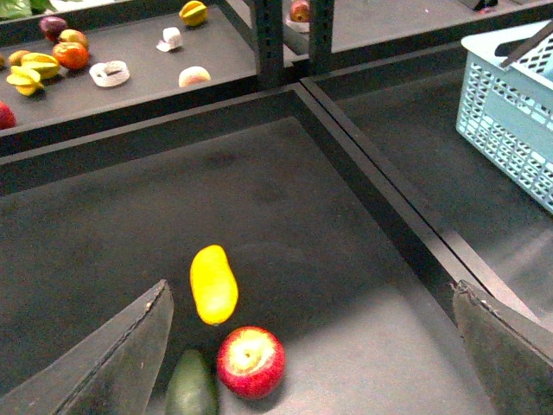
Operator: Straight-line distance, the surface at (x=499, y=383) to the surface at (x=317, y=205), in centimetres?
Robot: About 54.6 cm.
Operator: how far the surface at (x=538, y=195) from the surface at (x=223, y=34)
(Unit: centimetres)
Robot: About 102.2 cm.
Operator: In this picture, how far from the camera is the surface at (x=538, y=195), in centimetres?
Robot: About 59.5 cm.
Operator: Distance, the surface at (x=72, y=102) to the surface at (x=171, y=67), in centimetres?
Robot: About 28.8 cm.
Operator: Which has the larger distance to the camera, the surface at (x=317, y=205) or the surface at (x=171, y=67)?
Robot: The surface at (x=171, y=67).
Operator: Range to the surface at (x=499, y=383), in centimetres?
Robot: About 8.2 cm.
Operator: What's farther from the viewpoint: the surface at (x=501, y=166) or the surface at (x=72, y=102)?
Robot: The surface at (x=72, y=102).
